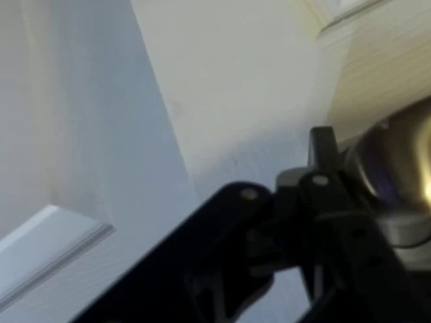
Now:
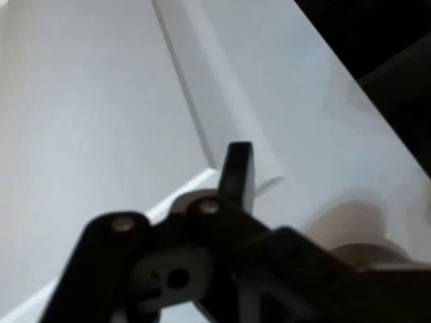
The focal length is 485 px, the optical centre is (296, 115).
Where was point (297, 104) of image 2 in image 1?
[137, 141]
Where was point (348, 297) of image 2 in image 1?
on the gripper
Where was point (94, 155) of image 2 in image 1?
out of view
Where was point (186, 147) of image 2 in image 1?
[24, 181]
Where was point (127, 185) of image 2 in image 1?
out of view
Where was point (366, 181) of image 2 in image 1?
hidden
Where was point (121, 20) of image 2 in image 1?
out of view
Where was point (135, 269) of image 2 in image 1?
on the gripper
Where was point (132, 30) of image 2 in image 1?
out of view
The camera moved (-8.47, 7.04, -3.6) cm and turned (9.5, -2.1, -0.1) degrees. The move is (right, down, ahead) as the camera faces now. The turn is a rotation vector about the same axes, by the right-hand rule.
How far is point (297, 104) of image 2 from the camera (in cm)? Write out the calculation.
In image 1: (137, 141)
Lens distortion: small
With the camera's turn undone = (137, 141) rotated by (-9.5, 2.1, 0.1) degrees = (153, 222)
Disparity in x = 153 - 297 = -144 px
Pixels from centre = 153 - 296 = -143 px
Depth = (focal length × move right - pixels from centre × move ahead) / disparity = (485 × (-8.47) - (-143) × (-3.6)) / (-144) = (-4107.95 - 514.8) / (-144) = -4622.75 / (-144) = 32.1 cm
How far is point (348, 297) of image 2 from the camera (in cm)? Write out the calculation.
In image 1: it moves with the camera, so can't triangulate
Estimated depth ≈ 7.9 cm
